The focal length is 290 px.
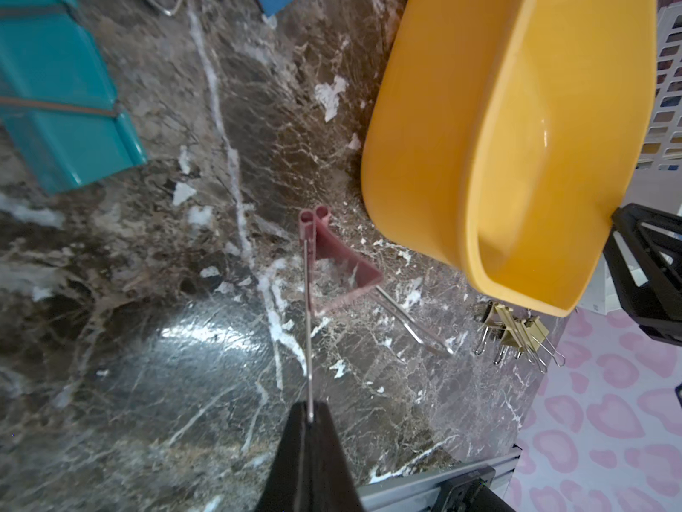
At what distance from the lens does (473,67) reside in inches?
3.74

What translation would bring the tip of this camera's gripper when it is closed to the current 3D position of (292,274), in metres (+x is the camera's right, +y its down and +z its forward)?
(-0.013, -0.042, 0.042)

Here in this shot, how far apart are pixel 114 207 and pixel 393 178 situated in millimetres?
103

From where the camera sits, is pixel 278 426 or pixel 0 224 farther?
pixel 278 426

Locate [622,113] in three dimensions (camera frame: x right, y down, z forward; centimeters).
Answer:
(21.0, -10.1, 24.1)

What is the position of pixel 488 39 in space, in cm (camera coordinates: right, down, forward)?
(4.4, -6.2, 9.2)

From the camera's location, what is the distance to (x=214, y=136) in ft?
0.324

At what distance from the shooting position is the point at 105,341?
91 millimetres

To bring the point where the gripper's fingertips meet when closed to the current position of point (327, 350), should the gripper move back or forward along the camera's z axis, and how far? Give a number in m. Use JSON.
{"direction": "forward", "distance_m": 0.073}

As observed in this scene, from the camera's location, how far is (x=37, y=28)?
2.21 inches

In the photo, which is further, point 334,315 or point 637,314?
point 637,314

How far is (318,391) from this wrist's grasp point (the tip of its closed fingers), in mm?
81

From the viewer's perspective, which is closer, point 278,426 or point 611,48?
point 278,426

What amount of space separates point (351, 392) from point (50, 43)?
0.202m

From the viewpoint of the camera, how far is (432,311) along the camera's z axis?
23.9 centimetres

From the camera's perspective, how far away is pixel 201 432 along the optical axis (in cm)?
12.5

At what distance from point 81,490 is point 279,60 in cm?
17.0

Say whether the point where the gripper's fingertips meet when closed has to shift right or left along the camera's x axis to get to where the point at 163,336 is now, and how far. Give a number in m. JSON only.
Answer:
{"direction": "left", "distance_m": 0.058}

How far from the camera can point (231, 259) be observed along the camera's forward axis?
0.114 m

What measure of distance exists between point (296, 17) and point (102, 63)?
0.233 ft

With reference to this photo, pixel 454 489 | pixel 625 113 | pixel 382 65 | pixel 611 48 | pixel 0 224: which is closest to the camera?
pixel 0 224

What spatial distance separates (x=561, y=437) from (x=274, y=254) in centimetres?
80.0

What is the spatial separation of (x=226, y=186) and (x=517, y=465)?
84.7 centimetres

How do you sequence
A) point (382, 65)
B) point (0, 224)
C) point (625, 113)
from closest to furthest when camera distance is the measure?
point (0, 224) < point (382, 65) < point (625, 113)

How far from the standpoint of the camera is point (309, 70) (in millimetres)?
117

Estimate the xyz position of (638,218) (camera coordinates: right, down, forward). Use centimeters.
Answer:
(22.0, -2.7, 24.0)

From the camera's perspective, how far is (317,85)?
0.399 feet
